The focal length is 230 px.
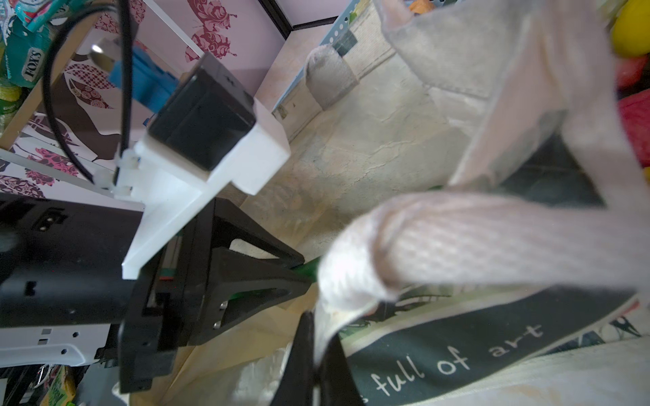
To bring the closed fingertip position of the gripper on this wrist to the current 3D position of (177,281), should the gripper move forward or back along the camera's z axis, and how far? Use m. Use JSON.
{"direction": "forward", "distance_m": 0.022}

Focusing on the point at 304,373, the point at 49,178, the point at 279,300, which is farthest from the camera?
the point at 49,178

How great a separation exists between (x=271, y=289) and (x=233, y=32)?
716 mm

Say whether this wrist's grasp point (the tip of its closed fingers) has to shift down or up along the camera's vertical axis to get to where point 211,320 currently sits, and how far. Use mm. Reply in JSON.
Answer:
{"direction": "down", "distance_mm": 23}

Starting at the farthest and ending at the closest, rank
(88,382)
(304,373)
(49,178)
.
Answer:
1. (88,382)
2. (49,178)
3. (304,373)

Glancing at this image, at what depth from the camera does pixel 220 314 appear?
0.464 ft

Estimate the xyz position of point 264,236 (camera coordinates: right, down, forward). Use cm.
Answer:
(-3.7, 3.0, 16.7)

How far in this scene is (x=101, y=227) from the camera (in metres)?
0.122

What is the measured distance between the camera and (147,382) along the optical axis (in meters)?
0.127

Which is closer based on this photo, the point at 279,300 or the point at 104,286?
the point at 104,286

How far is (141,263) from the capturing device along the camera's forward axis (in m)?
0.109

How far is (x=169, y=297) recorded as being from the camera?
114mm

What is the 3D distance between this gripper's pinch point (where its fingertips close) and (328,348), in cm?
2.4

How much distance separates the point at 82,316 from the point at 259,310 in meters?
0.093

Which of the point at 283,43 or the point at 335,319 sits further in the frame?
the point at 283,43

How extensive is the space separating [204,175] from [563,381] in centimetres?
31.4

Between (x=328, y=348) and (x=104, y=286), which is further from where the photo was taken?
(x=104, y=286)

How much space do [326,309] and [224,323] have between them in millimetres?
102

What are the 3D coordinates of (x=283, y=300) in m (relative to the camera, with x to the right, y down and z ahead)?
(-0.023, 0.073, 0.164)

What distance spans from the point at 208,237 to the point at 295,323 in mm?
142

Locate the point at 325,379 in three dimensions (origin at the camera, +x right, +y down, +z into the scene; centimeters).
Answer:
(0.3, 4.7, 6.1)

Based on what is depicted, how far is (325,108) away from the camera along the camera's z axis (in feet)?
0.614

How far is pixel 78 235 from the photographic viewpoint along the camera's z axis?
11.5cm

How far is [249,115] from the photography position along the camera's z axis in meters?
0.085

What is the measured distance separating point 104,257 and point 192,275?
4.5 cm

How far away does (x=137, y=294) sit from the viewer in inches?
4.17

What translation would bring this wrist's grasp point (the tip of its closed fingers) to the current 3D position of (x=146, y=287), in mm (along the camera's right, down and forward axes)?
(-79, -8, 14)
